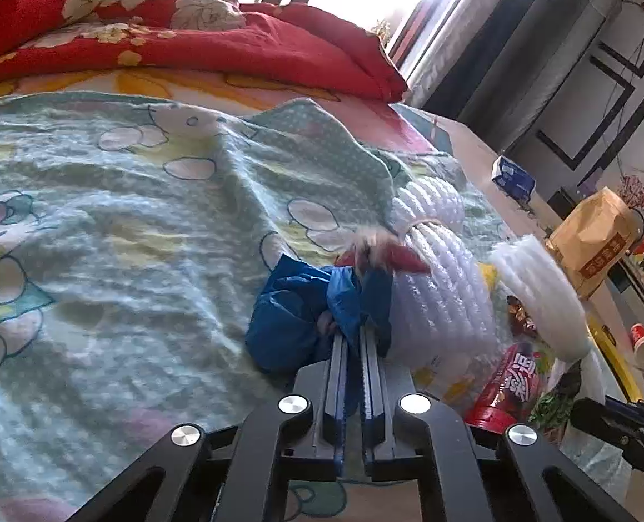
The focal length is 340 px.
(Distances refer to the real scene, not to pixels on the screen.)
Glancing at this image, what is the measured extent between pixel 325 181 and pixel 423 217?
9.0 centimetres

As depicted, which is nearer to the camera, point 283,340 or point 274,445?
point 274,445

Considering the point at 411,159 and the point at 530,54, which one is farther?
the point at 530,54

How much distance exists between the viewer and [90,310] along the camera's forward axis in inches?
4.75

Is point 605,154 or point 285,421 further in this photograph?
point 605,154

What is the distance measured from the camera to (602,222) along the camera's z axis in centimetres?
63.0

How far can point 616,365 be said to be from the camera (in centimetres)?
43.4

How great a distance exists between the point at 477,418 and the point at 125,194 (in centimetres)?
22.0

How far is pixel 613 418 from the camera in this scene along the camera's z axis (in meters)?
0.122

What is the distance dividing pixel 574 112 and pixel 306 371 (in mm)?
2624

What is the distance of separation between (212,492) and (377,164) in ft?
0.841

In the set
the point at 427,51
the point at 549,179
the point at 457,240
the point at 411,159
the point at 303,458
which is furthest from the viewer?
the point at 549,179

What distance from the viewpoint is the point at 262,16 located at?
0.384 metres

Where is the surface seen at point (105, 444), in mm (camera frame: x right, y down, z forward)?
(-79, 65, 91)

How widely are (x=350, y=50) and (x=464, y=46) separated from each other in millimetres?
1466

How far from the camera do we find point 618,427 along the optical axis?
0.378 ft

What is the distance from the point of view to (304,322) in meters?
0.131

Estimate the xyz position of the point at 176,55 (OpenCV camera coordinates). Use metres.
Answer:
(-0.155, -0.212, 0.287)

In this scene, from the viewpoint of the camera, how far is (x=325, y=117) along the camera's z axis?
0.904 feet

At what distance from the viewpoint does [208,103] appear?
0.276m

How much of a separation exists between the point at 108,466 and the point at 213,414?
48 mm

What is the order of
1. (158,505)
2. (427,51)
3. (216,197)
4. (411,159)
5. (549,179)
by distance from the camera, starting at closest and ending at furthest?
(158,505) < (216,197) < (411,159) < (427,51) < (549,179)

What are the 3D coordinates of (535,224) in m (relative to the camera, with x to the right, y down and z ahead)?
(0.641, -0.111, 0.886)
